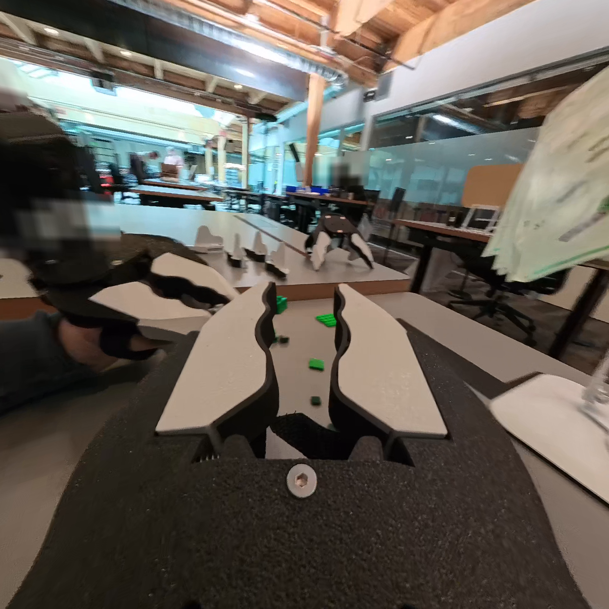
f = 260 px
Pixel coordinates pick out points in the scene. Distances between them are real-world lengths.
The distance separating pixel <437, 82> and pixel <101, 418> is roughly 18 ft.
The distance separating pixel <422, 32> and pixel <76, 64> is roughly 20 ft.
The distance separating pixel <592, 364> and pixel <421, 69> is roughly 16 ft.
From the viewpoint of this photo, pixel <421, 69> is 13 ft away.
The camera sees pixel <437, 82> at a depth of 13 ft.
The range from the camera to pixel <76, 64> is 16 ft.
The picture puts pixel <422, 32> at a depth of 13 ft.
